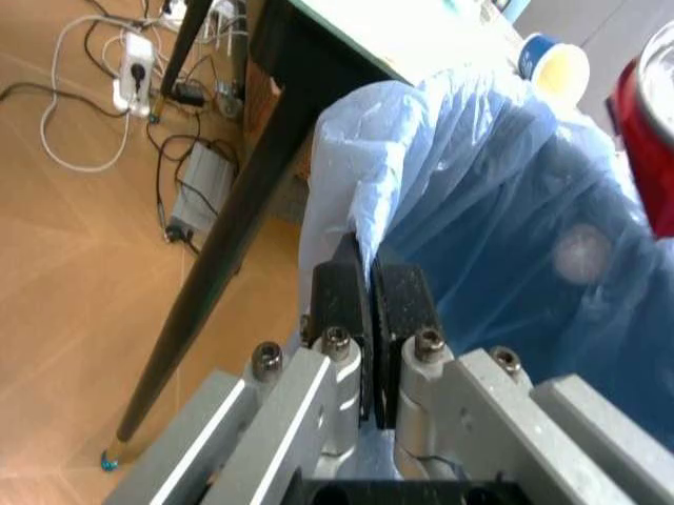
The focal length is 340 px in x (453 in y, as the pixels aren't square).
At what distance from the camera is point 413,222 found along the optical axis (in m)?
0.20

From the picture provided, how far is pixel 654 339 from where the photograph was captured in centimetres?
18.5

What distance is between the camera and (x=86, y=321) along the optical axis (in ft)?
2.43

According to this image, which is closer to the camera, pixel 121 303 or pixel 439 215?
pixel 439 215

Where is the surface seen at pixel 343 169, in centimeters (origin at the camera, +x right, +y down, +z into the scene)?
(0.4, -2.7, 14.7)

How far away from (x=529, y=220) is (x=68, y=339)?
0.85 metres

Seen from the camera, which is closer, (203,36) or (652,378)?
(652,378)

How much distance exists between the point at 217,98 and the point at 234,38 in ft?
0.97

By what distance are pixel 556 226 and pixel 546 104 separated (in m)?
0.05

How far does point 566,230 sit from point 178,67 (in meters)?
1.04

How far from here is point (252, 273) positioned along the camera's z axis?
1057mm

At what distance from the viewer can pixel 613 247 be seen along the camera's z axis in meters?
0.19

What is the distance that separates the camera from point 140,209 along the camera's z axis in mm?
926

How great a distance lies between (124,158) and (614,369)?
1109 mm

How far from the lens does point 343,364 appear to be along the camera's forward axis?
3.55 inches

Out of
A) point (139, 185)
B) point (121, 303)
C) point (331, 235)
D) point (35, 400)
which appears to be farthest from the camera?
point (139, 185)

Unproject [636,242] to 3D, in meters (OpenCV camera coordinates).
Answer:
(0.166, -0.005, 0.188)

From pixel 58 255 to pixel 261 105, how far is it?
59.2 cm

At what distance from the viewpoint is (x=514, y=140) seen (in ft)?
0.63

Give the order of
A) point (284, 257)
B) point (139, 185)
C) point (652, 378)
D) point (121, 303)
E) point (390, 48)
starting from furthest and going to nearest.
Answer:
point (284, 257) > point (139, 185) > point (121, 303) > point (390, 48) > point (652, 378)

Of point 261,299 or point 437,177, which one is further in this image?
point 261,299

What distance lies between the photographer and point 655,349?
18.5 cm

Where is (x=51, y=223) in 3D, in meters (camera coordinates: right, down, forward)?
(-0.657, -0.052, 0.781)
